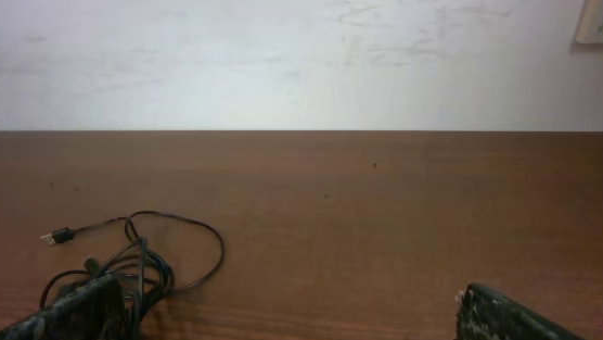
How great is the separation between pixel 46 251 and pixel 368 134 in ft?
1.570

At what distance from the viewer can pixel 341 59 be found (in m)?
0.572

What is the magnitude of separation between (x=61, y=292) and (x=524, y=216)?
48.1 cm

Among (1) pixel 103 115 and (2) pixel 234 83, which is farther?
(1) pixel 103 115

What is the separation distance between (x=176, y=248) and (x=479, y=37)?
521 millimetres

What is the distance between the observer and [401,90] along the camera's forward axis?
0.586m

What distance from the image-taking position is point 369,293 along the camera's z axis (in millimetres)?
310

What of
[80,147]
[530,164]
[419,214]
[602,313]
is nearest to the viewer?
[602,313]

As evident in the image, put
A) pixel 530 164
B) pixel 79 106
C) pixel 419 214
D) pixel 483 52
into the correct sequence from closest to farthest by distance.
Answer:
pixel 419 214 < pixel 530 164 < pixel 483 52 < pixel 79 106

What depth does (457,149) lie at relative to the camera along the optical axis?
54.3 cm

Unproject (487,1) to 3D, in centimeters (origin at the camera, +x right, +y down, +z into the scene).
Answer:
(27.1, -24.5, 51.2)

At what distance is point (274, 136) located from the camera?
2.011 ft

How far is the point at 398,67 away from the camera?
1.868 feet

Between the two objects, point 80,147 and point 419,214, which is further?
point 80,147

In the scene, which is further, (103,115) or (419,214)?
(103,115)

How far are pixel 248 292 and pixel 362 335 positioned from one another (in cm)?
10.5

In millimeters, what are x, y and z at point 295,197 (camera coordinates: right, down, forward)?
(-8, 34, 446)

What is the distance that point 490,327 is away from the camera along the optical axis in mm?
82

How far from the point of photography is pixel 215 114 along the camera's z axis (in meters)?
0.639

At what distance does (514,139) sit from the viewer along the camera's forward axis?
566 millimetres

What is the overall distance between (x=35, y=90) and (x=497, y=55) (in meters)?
0.814

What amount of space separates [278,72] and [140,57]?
24.2 centimetres

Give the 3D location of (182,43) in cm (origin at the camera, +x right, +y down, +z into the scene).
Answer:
(-19.9, -21.1, 58.3)
